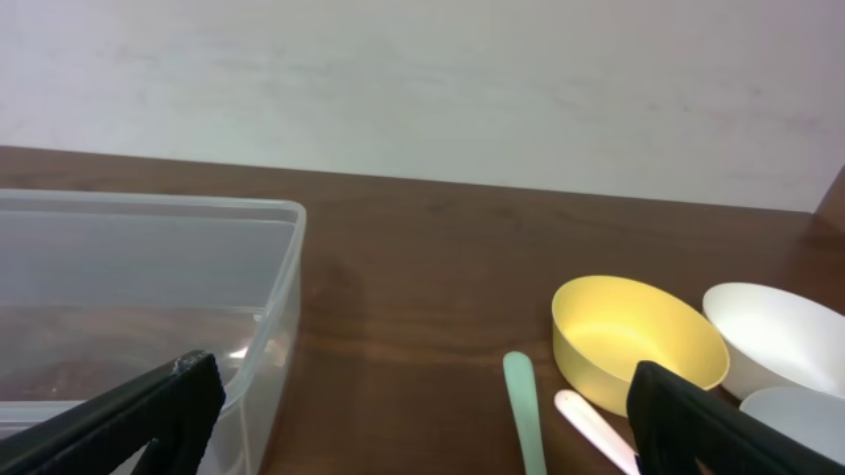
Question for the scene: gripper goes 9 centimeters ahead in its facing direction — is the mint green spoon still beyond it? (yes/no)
Yes

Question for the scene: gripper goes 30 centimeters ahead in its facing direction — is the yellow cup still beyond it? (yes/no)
No

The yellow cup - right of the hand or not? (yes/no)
Yes

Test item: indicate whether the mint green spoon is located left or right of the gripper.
Right

